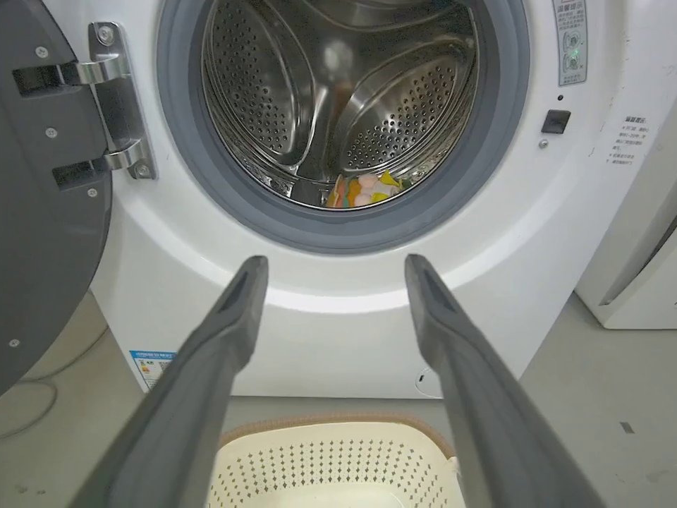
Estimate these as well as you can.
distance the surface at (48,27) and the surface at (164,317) 339 millimetres
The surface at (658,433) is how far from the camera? 576 millimetres
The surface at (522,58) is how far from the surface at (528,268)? 233 millimetres
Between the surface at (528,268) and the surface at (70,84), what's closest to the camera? the surface at (70,84)
